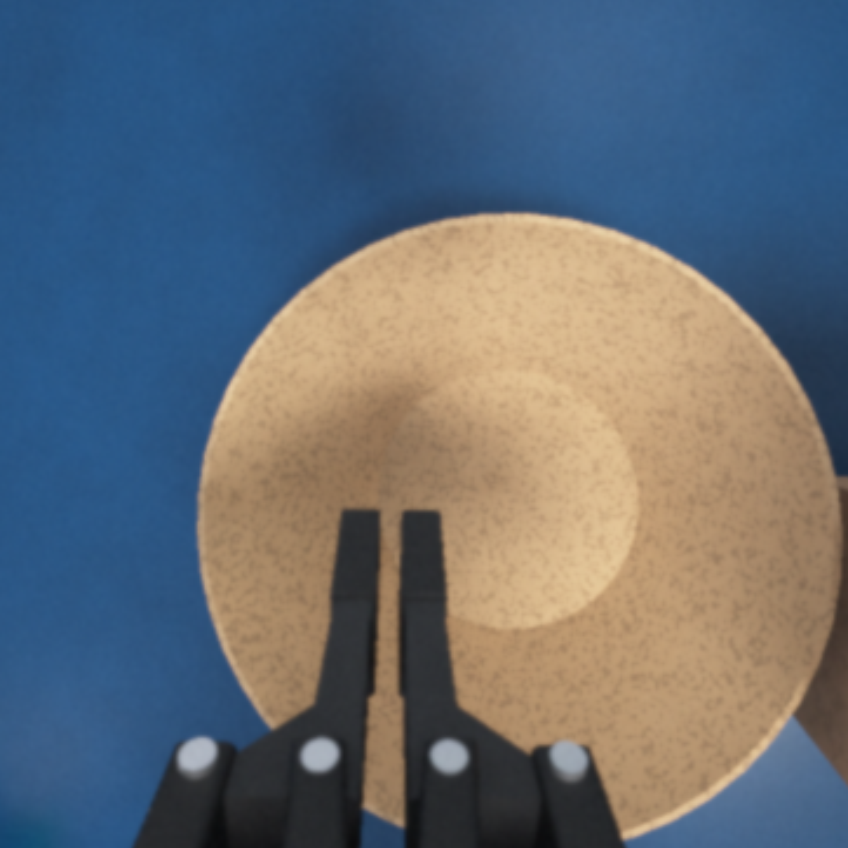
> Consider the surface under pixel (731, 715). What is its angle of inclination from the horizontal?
Approx. 57 deg.
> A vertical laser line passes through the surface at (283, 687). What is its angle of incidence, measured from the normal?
Approx. 58 deg.
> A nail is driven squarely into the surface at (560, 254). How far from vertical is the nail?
Approx. 57 deg.
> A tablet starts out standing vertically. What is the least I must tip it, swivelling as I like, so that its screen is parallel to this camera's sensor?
Approx. 81 deg.
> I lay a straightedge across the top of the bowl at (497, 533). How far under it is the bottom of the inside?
Approx. 2 in.
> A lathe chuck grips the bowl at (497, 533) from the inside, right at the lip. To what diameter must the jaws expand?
Approx. 7 in.
